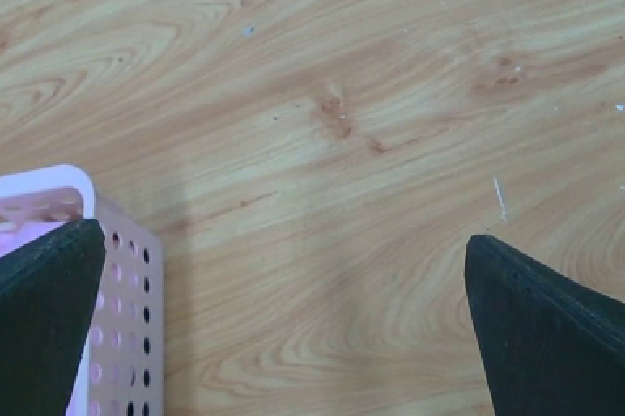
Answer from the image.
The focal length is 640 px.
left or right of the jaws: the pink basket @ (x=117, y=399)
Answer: left
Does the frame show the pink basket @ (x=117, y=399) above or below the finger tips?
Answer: below
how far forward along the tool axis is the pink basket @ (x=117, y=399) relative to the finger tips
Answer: 12 millimeters
